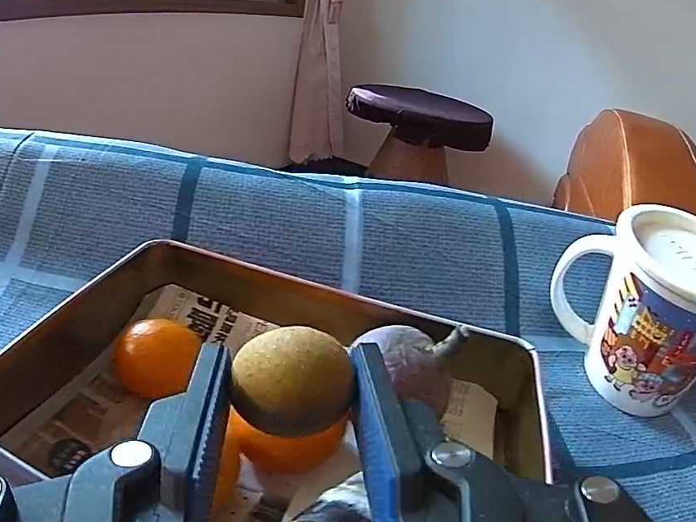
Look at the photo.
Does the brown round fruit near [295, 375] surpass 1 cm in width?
Yes.
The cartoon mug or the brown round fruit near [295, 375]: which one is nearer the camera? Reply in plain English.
Between the cartoon mug and the brown round fruit near [295, 375], the one closer to the camera is the brown round fruit.
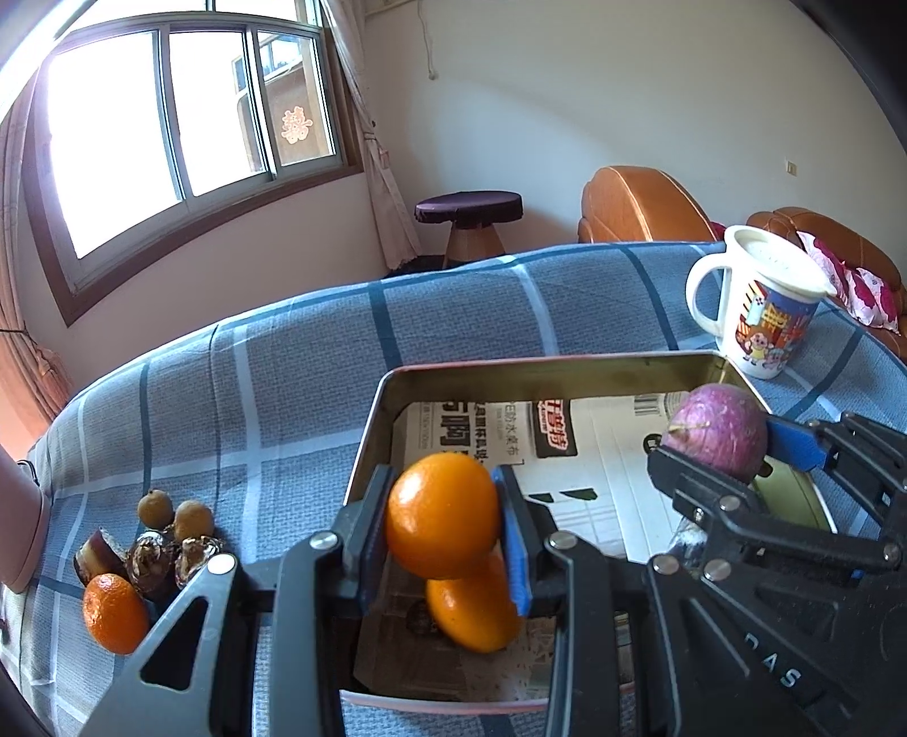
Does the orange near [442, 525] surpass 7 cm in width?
No.
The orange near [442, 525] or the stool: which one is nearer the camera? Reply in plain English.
Between the orange near [442, 525] and the stool, the one closer to the camera is the orange.
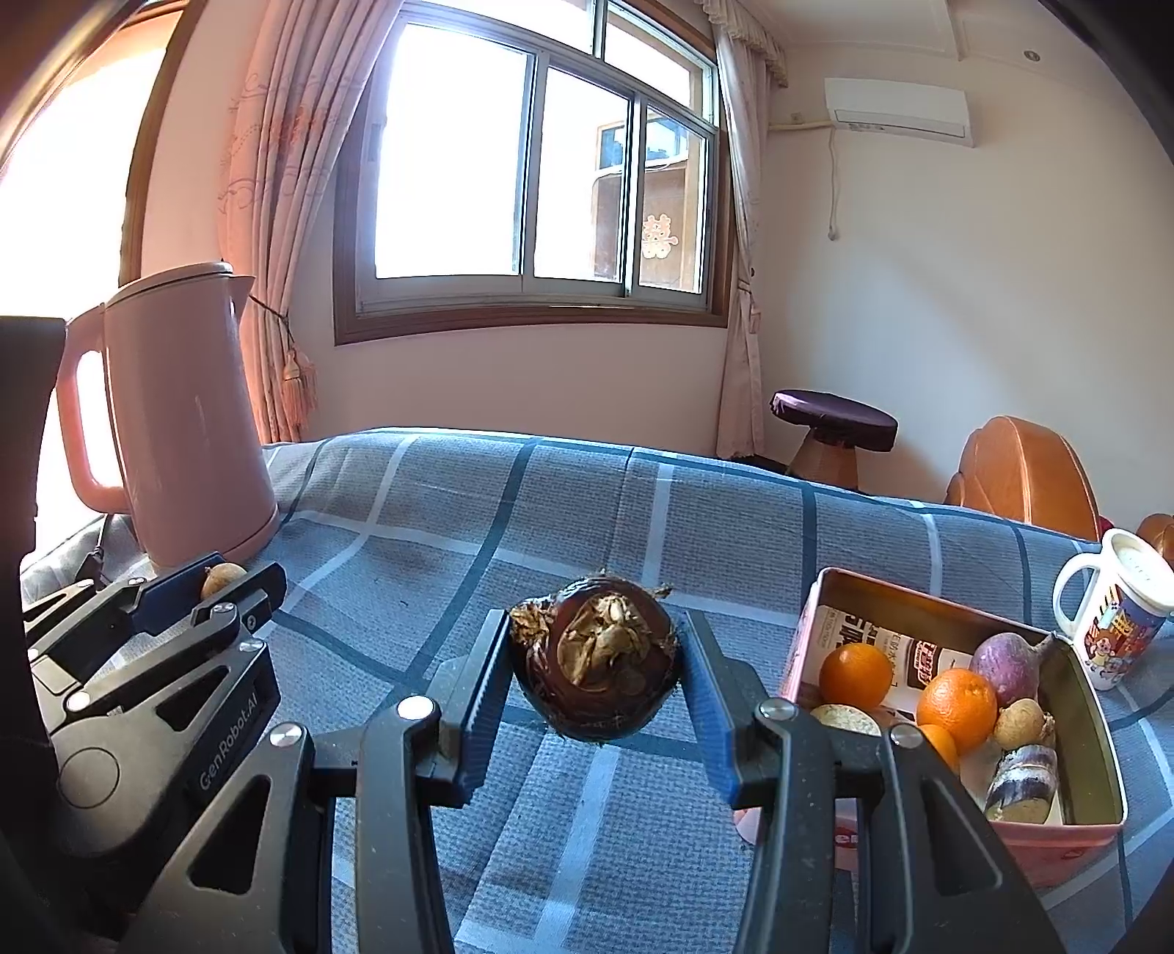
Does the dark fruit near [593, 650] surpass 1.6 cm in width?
Yes.
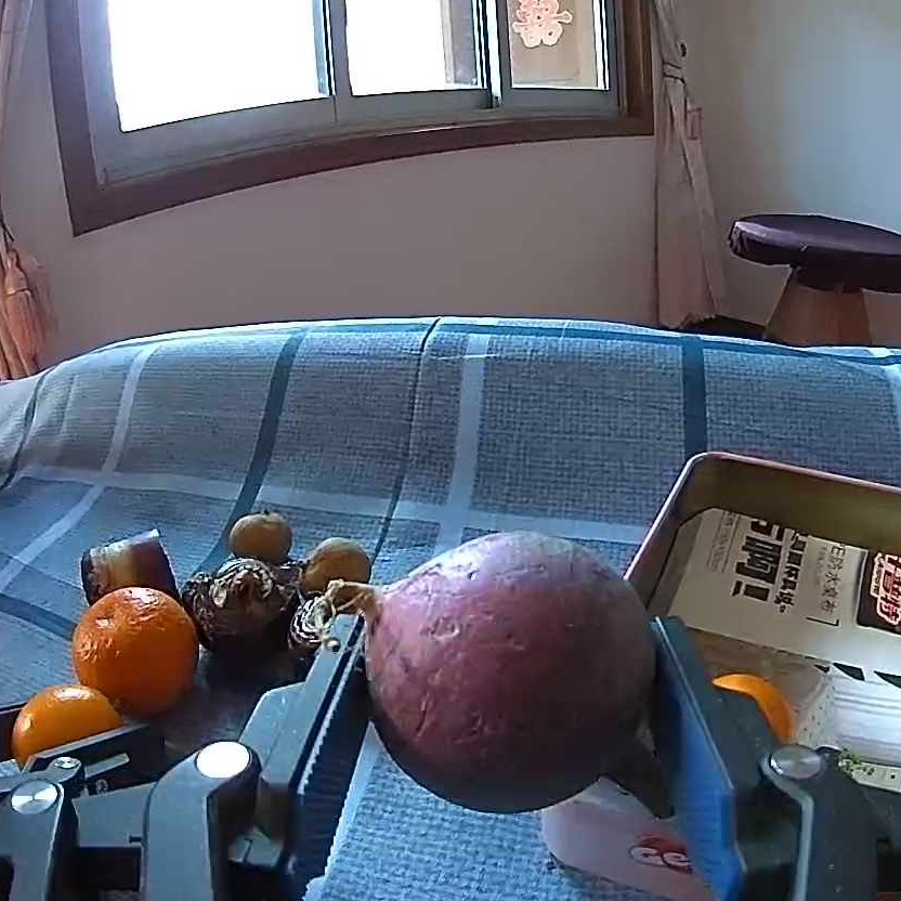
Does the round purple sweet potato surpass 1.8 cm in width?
Yes.
